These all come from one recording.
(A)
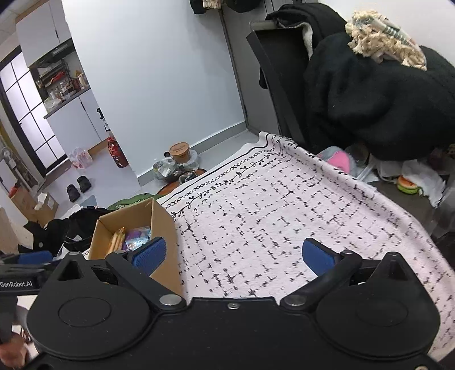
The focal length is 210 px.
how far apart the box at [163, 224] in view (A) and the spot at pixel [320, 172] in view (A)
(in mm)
335mm
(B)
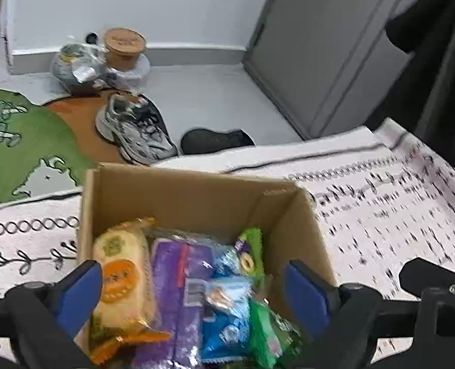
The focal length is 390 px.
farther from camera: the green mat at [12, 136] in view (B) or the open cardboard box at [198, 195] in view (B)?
The green mat
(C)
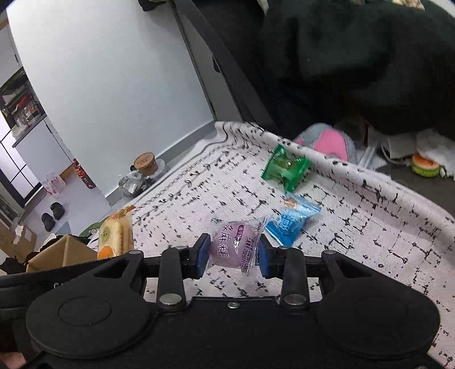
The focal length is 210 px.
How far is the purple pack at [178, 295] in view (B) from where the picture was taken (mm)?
242mm
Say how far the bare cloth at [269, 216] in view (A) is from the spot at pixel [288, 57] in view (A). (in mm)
386mm
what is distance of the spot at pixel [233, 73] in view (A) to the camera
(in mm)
1352mm
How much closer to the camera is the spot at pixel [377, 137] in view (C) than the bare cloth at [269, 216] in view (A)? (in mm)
97mm
